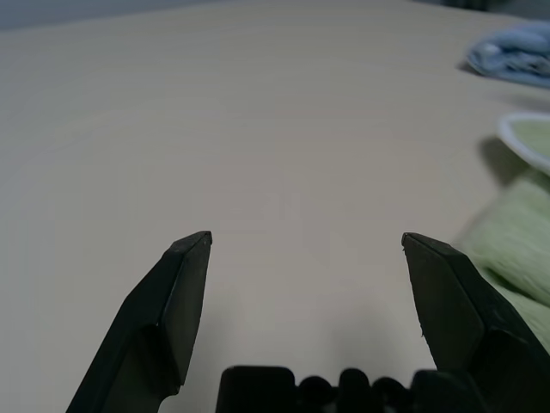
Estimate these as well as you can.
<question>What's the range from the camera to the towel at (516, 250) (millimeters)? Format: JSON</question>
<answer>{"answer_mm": 176}</answer>
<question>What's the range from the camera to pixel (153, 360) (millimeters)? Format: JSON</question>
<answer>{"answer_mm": 77}</answer>
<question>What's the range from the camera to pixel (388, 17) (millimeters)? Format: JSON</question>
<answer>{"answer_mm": 683}</answer>
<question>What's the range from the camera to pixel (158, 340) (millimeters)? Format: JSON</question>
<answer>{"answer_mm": 76}</answer>
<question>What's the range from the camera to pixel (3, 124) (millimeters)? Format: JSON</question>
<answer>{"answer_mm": 362}</answer>
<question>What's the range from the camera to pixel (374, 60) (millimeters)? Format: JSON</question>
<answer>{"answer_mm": 487}</answer>
